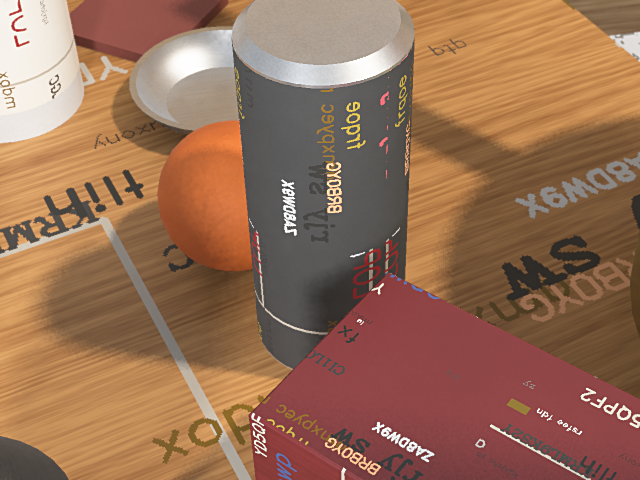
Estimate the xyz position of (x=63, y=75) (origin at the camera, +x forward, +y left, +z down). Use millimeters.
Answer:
(507, 112, -72)

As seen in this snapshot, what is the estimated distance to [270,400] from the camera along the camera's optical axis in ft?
0.999

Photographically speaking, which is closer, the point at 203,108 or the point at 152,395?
the point at 152,395

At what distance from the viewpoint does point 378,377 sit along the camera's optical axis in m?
0.309

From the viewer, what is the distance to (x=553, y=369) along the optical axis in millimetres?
310

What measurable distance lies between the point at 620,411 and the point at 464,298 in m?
0.141

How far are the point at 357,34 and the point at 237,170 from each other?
0.098 meters

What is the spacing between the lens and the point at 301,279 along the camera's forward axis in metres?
0.373

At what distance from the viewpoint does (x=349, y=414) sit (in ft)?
0.987

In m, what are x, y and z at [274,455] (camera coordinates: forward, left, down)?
(0.307, 0.012, 0.057)

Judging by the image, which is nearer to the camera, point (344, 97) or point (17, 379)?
point (344, 97)

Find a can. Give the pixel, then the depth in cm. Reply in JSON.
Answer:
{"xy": [322, 158], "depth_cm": 33.6}

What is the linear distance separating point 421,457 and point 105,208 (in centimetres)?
22.9

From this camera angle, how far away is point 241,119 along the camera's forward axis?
13.71 inches

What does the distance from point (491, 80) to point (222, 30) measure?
127 millimetres

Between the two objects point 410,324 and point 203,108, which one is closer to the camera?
point 410,324

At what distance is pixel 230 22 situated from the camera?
573 millimetres

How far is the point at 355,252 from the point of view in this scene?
0.364 metres
